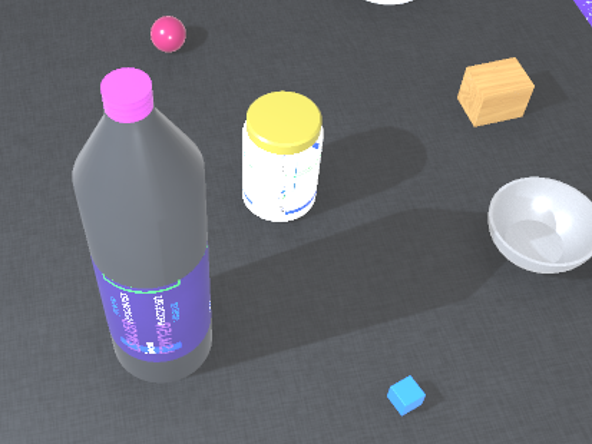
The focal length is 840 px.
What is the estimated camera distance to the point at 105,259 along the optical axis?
0.567 meters

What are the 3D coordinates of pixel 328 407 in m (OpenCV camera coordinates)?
(0.027, 0.156, 0.707)

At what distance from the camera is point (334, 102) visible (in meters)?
0.917

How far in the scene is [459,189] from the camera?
2.803ft

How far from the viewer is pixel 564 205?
2.696 ft

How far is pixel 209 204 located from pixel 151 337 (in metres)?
0.215

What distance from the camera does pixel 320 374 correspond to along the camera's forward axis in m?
0.724

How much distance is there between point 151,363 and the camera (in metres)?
0.679

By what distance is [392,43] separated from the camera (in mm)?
976

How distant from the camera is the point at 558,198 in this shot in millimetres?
822

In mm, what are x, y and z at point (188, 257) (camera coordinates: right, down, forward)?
(-75, 24, 578)
